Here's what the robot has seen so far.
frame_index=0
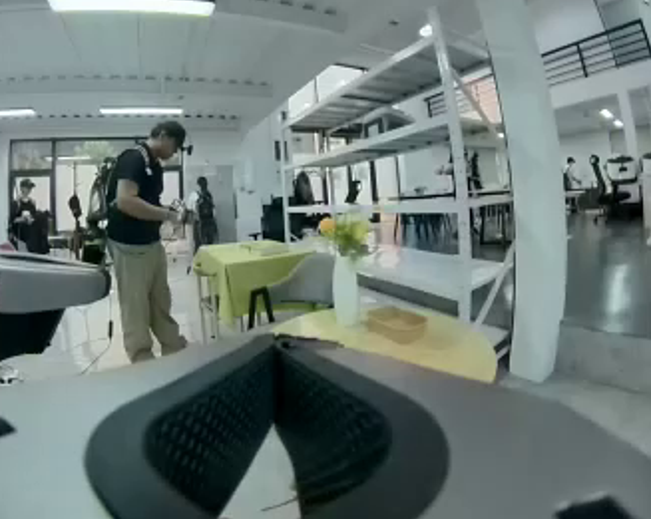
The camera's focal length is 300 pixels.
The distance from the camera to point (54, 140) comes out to 3.4 m.
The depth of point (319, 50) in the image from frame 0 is 2.8 m.
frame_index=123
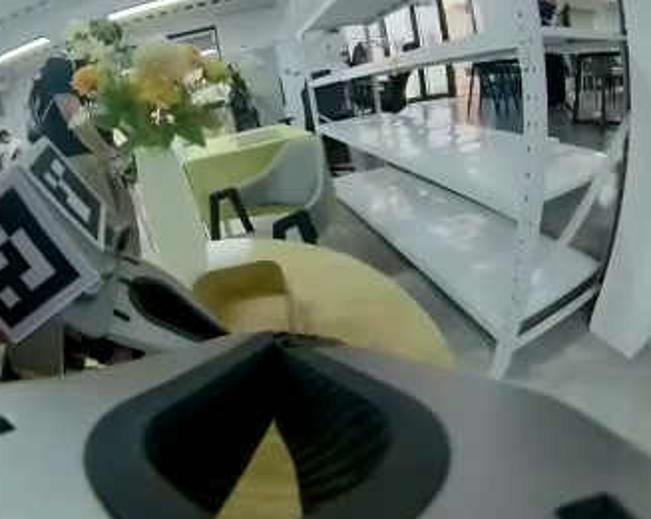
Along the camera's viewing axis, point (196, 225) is 0.4 m out.
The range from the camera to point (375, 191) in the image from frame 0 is 7.7 m.
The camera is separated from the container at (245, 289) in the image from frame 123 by 0.4 m.
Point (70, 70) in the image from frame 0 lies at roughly 2.3 m from the camera.
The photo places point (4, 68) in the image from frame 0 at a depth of 1.8 m.
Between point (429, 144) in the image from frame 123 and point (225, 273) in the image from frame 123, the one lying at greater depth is point (429, 144) in the image from frame 123.
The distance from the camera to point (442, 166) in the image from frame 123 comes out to 1.0 m.
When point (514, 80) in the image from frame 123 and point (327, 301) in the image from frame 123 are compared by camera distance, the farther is point (514, 80) in the image from frame 123.
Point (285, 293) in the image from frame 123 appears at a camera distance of 0.4 m.
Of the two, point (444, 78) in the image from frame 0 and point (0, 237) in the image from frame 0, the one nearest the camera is point (444, 78) in the image from frame 0.
